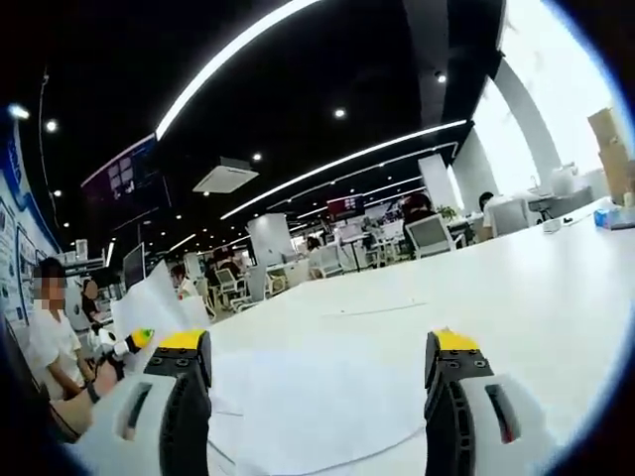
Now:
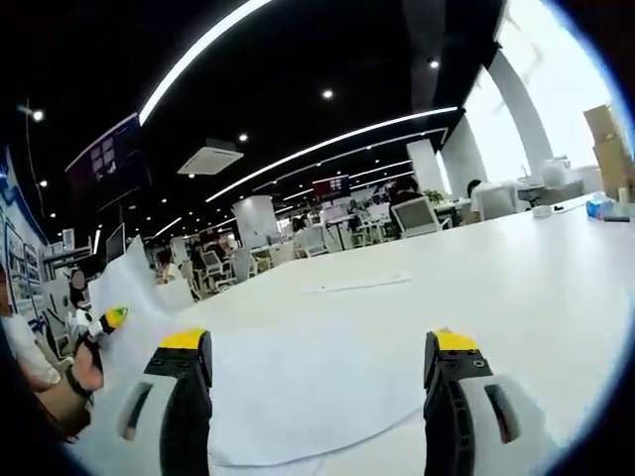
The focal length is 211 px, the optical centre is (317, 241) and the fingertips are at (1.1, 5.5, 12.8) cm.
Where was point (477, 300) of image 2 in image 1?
[488, 320]
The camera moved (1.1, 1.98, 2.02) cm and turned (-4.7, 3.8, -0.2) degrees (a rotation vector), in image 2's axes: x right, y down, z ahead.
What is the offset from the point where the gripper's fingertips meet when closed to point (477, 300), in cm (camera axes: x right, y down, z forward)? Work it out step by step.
Same point in image 1: (488, 320)
Lens distortion: too large to triangulate
Depth by eye ≈ 24.2 cm
Right of the camera ≈ 24.3 cm
Down from the camera ≈ 9.0 cm
Offset = (right, down, depth) - fingertips = (24.3, 9.0, 24.2) - (1.1, 5.5, 12.8) = (23.2, 3.5, 11.4) cm
Between the fingers? no
